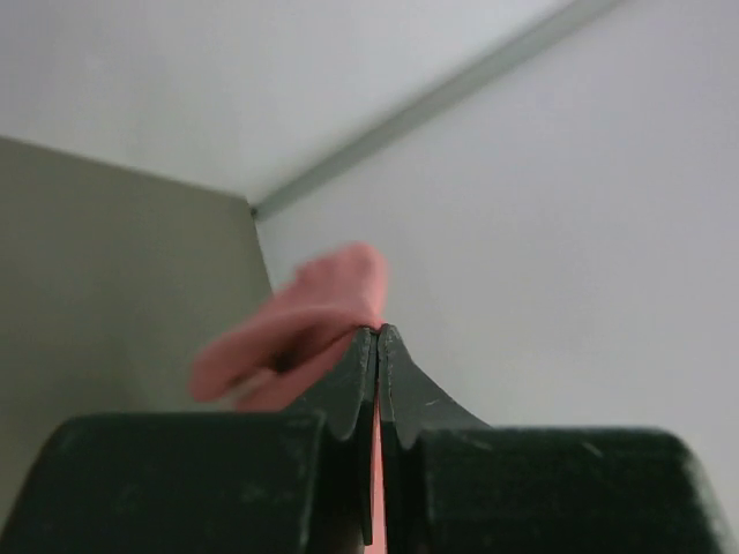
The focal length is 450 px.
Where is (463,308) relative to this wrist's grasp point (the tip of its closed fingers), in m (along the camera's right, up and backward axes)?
(0.141, -0.031, -0.578)

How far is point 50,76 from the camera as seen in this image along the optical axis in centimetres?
48.7

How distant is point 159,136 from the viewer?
0.641m

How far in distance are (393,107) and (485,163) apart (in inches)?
7.25

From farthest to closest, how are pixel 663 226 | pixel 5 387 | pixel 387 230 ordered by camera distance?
pixel 387 230 > pixel 663 226 > pixel 5 387

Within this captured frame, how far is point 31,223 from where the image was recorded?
20.89 inches

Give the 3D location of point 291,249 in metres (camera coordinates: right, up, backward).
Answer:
(-0.169, 0.056, -0.909)

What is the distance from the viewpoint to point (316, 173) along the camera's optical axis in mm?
869

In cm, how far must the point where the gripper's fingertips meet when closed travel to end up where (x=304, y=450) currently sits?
11.4

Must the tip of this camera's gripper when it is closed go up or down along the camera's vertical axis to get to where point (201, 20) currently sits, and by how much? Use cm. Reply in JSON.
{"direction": "up", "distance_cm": 29.6}

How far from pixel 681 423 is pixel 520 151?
43.6cm

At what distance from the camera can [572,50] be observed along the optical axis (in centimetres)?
66.4

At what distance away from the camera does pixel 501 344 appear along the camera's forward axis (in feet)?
2.277

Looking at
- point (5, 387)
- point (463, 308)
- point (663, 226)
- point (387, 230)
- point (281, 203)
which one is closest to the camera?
point (5, 387)

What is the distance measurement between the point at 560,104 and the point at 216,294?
1.994 ft

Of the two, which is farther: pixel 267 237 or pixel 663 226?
pixel 267 237

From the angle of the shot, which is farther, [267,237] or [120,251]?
[267,237]

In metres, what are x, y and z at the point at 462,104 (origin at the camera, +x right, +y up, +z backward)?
(0.144, 0.287, -0.743)

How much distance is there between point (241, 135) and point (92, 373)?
15.63 inches

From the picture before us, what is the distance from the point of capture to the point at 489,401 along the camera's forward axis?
2.297 feet

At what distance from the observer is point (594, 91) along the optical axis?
25.48 inches

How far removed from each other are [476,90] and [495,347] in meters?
0.416

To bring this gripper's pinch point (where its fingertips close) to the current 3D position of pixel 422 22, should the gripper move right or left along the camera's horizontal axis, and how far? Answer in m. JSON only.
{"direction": "right", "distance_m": 0.060}

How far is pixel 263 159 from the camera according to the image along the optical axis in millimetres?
785

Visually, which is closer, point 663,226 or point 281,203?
point 663,226

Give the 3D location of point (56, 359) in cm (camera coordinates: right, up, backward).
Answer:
(-35.5, -9.1, -49.5)

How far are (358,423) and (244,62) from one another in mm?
589
